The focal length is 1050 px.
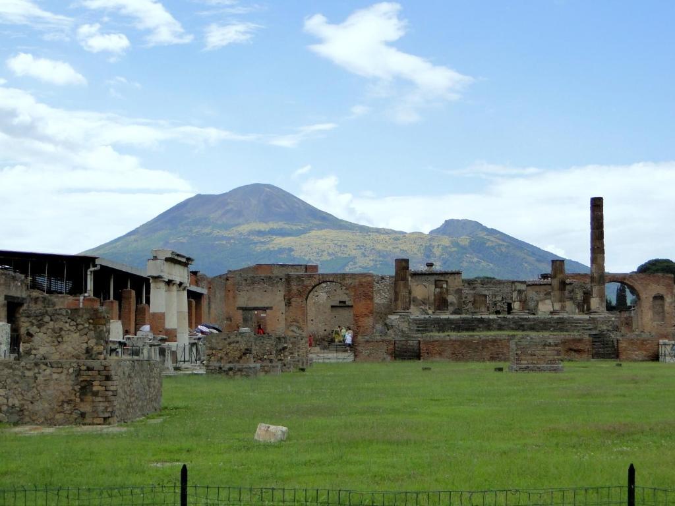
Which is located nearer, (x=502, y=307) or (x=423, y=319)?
(x=423, y=319)

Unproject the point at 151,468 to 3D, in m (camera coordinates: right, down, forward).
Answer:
(-1.86, 2.15, 10.49)

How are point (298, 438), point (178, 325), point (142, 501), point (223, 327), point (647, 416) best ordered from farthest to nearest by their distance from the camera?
1. point (223, 327)
2. point (178, 325)
3. point (647, 416)
4. point (298, 438)
5. point (142, 501)

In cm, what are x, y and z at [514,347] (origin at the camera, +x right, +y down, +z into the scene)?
(475, 254, 2825)

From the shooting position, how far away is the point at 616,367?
30.1 m

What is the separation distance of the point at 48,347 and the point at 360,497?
739 cm

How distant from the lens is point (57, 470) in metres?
10.4

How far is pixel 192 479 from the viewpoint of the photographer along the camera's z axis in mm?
9867

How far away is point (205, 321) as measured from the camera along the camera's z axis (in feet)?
208

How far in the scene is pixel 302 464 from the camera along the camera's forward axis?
10.7 m

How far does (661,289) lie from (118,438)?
193ft

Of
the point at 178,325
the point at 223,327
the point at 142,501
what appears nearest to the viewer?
the point at 142,501

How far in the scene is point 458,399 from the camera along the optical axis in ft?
60.3

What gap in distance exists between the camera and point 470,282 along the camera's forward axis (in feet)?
214

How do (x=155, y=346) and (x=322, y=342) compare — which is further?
(x=322, y=342)

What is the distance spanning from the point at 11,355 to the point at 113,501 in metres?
13.7

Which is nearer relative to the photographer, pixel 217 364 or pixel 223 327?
pixel 217 364

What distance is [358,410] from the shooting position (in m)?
16.5

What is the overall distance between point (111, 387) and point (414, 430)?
4.22 metres

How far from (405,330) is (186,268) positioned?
964 cm

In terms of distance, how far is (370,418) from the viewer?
15227 millimetres

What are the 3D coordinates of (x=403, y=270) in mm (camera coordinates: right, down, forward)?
(3386, 893, 53812)

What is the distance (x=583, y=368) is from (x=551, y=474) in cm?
2031
